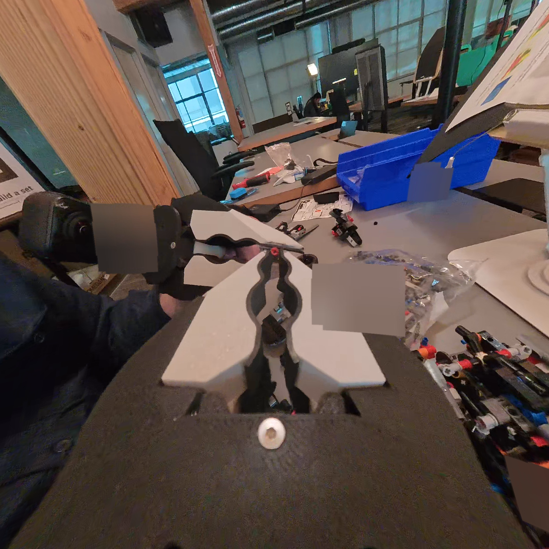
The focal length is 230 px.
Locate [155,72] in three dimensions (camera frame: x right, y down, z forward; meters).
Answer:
(-2.391, -4.075, 4.647)

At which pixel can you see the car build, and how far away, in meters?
(490, 386), 0.179 meters

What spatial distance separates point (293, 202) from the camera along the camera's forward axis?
2.418 ft

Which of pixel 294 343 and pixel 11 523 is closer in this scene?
pixel 294 343

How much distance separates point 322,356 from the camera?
0.071m

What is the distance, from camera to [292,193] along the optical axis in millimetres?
749

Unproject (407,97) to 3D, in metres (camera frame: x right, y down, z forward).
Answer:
(1.947, -2.588, 3.376)

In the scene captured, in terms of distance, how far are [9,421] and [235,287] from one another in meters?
0.323

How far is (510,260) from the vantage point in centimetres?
31.6

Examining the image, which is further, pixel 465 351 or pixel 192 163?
pixel 192 163

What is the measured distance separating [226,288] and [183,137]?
1.654 meters

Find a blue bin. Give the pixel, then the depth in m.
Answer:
[386,175], 0.496 m

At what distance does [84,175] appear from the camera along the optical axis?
584mm

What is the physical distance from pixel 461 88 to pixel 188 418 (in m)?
2.948

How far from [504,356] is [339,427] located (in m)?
0.201

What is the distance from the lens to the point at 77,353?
0.327m

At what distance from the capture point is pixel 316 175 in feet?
2.382

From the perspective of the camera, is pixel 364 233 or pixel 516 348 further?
pixel 364 233

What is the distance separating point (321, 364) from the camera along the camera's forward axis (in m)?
0.068
